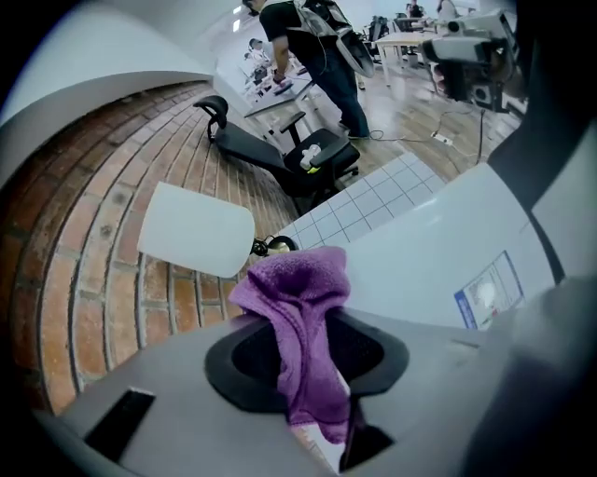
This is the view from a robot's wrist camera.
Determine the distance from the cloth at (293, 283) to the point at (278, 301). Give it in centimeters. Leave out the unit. 1.6
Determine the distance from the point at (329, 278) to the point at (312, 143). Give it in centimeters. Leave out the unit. 114.1
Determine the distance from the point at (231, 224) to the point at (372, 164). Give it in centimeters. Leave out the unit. 139.4
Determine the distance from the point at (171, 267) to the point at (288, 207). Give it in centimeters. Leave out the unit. 100.7
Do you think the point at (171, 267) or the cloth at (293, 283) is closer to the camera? cloth at (293, 283)
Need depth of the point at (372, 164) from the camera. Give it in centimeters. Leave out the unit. 116.7
